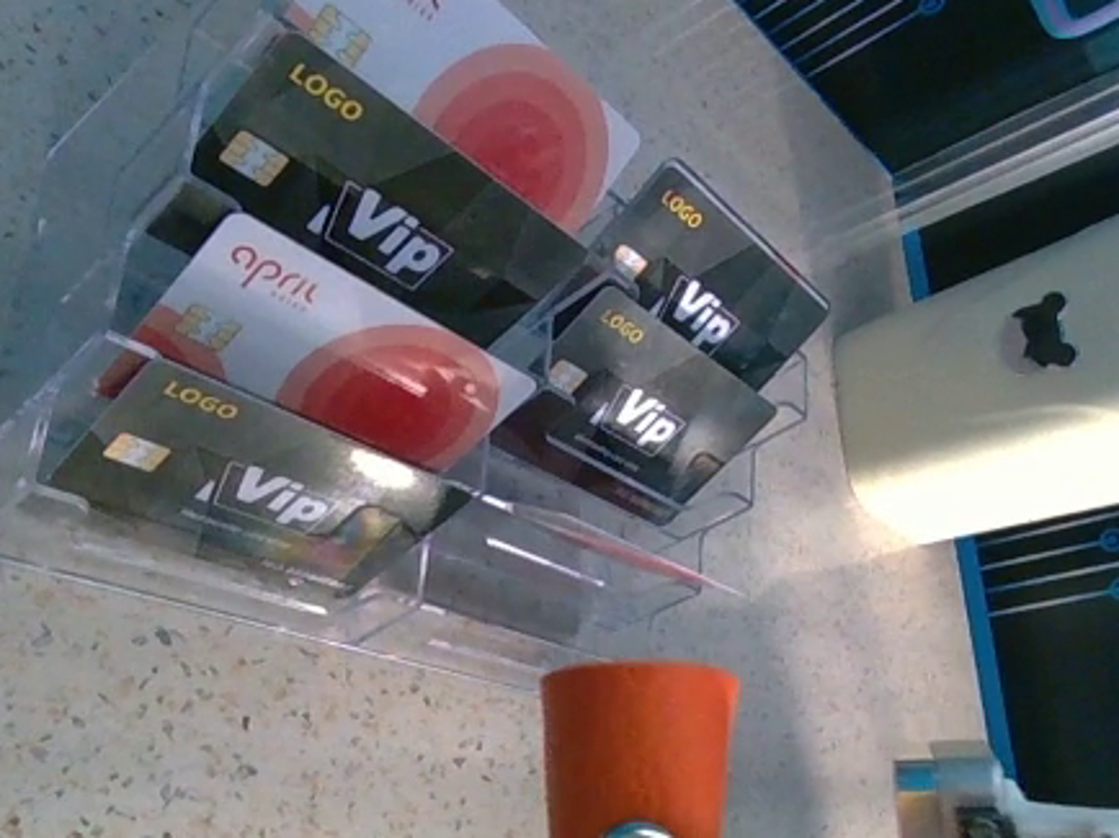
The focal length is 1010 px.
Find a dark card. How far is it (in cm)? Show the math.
Location: (638, 419)
Edge pixels: (583, 486), (688, 346)
Span in pixels = √((688 − 583)² + (486 − 346)²) = 175 px
Physical span ≈ 5.2 cm
Depth = focal length × physical span / span in pixels = 1010 × 5.2 / 175 = 30.0 cm
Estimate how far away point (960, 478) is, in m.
0.57
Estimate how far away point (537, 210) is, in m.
0.25
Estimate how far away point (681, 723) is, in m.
0.07
